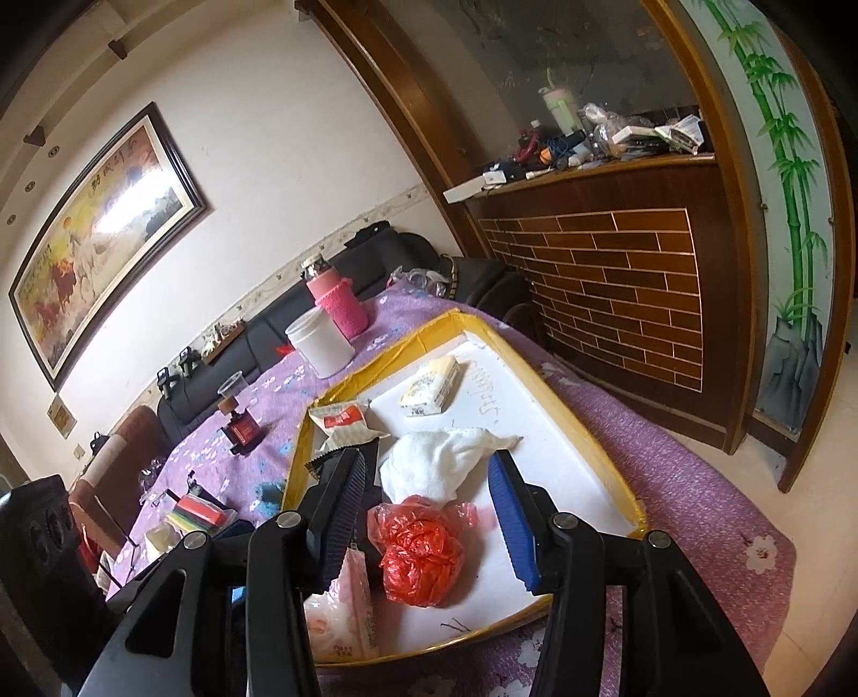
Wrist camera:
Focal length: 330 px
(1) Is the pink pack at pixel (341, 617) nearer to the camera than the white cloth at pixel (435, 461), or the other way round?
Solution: the pink pack
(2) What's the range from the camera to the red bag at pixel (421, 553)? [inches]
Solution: 6.4 inches
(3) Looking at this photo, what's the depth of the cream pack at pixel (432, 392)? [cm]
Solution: 31.1 centimetres
